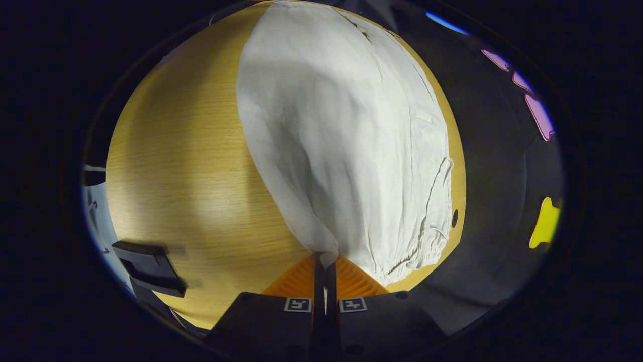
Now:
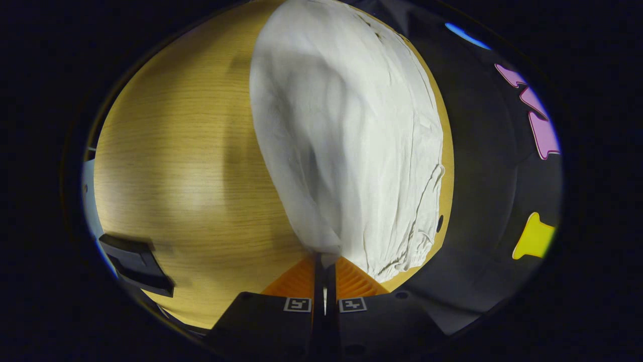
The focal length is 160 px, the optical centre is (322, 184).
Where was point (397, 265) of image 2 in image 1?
[408, 264]
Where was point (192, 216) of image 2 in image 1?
[202, 221]
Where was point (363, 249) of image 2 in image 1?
[368, 248]
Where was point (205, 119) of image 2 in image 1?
[207, 134]
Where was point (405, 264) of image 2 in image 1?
[417, 262]
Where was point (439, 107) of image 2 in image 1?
[441, 99]
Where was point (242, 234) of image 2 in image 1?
[248, 236]
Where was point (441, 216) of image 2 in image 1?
[455, 210]
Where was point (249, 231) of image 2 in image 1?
[255, 233]
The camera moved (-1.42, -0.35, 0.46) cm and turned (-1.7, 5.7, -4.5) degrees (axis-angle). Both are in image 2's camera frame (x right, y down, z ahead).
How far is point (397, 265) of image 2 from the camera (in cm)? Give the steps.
Match in image 1: (408, 264)
Lens distortion: too large to triangulate
Depth by eye ≈ 20.9 cm
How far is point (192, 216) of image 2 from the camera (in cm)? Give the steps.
Match in image 1: (202, 221)
Lens distortion: too large to triangulate
Depth by eye ≈ 8.2 cm
